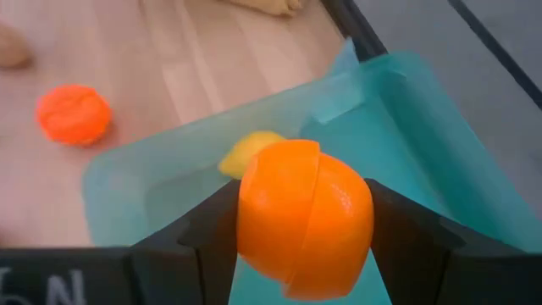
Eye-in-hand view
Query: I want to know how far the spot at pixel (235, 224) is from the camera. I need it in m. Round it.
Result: About 0.09 metres
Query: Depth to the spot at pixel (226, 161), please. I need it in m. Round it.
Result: About 0.22 metres
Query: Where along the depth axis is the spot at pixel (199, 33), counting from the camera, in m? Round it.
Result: About 0.29 metres
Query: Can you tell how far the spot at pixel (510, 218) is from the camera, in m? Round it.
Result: About 0.19 metres
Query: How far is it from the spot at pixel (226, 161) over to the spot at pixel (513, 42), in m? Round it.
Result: About 1.85 metres
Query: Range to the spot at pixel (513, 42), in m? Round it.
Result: About 1.41 metres
